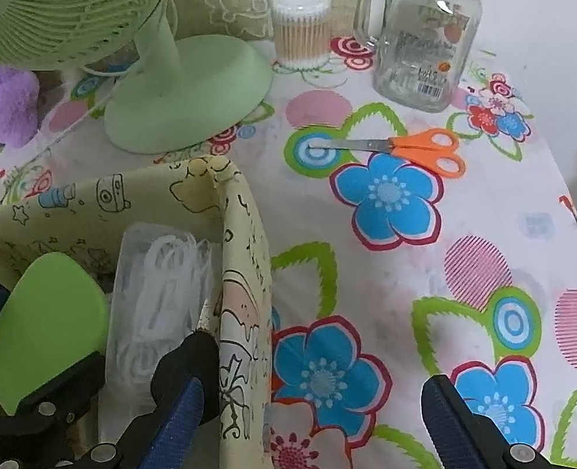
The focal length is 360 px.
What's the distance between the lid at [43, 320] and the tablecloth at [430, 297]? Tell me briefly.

Around 226 mm.

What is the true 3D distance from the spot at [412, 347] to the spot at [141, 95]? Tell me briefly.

314 mm or so.

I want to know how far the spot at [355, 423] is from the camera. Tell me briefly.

Approximately 181 mm.

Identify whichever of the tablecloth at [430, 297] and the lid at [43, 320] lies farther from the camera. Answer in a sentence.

My answer is the tablecloth.

